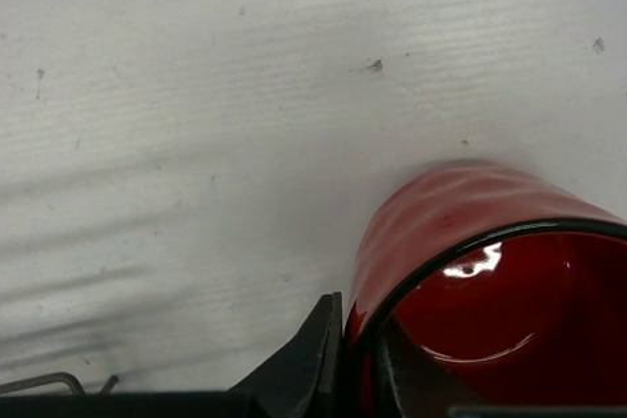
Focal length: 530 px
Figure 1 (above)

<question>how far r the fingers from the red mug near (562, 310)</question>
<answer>7.9 cm</answer>
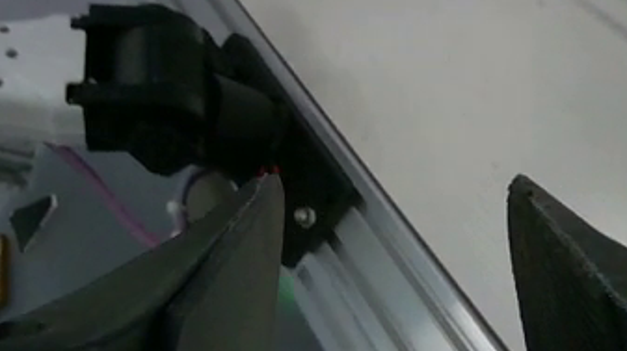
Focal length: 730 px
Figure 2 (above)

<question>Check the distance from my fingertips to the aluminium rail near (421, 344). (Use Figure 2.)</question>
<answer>28.0 cm</answer>
